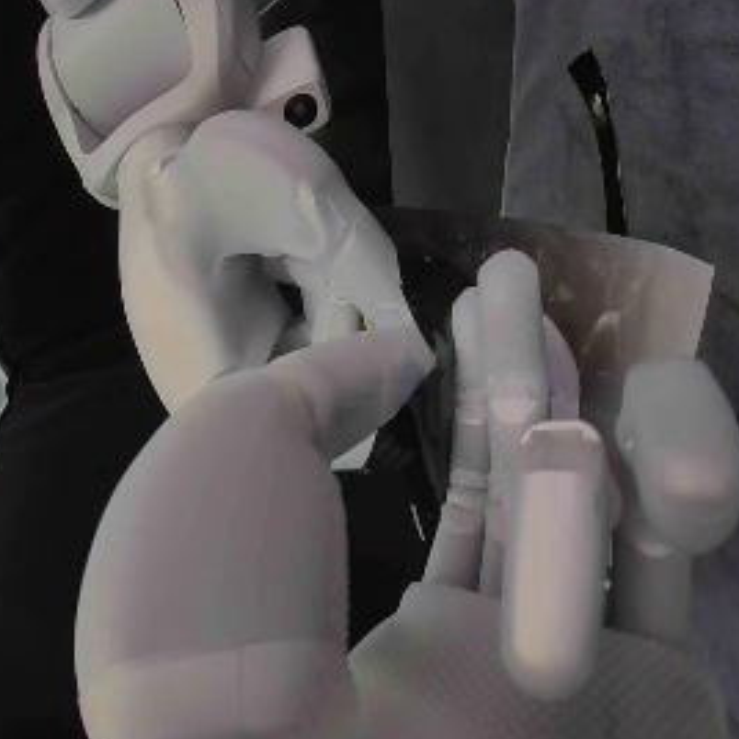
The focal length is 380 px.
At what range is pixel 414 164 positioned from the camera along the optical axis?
507mm

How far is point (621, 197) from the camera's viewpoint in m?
0.149

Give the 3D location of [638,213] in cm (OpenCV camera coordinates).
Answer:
(12.4, -6.2, 14.1)

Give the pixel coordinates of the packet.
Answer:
[627,299]

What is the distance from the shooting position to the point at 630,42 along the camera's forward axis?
0.117 m

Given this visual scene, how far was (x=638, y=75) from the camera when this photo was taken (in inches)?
4.69

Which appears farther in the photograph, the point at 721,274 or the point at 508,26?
the point at 508,26

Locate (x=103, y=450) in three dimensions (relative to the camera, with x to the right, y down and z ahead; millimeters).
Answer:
(-786, 174, 933)

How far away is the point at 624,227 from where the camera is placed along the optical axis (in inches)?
5.95

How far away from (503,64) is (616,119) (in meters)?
0.121

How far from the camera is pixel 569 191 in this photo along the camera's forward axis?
0.190 metres

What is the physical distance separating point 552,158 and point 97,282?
1.391 m

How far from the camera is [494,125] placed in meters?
0.262

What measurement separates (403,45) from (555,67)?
34.9 cm

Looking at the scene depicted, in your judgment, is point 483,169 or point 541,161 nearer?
point 541,161

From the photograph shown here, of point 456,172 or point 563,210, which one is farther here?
point 456,172

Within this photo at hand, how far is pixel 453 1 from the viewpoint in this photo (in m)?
0.274

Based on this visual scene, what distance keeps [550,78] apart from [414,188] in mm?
362
